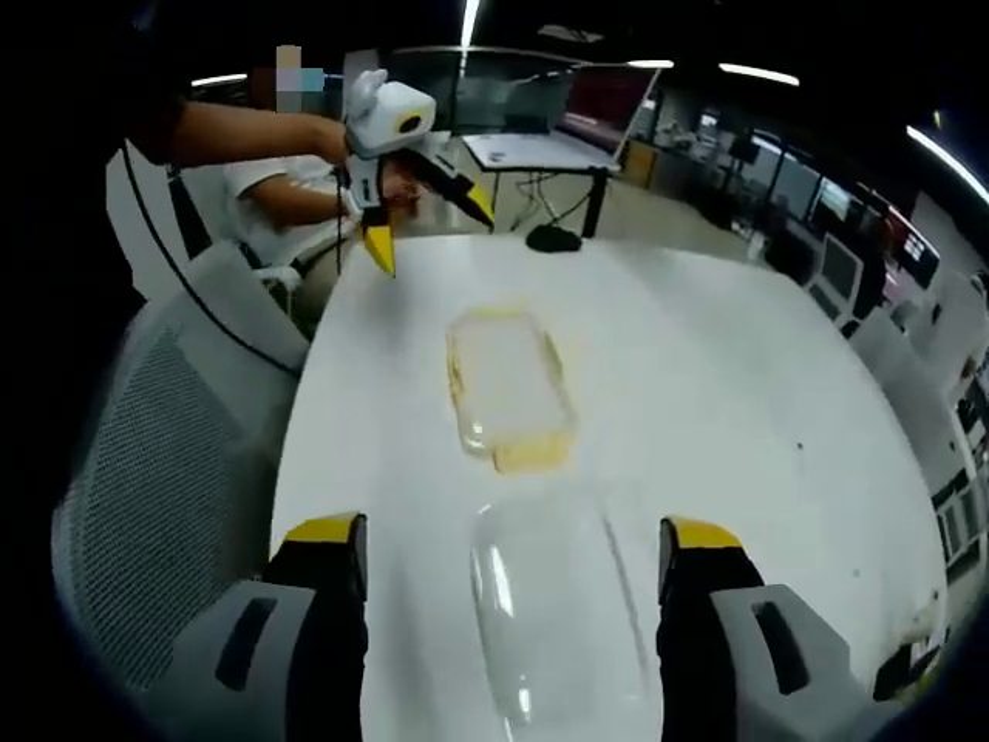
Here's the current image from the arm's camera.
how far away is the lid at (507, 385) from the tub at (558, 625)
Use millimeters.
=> Estimated: 219 millimeters.
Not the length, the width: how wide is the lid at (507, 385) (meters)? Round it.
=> Approximately 0.11 meters.
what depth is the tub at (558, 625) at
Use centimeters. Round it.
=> 18 centimeters.
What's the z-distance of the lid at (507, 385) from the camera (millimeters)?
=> Maybe 319 millimeters.
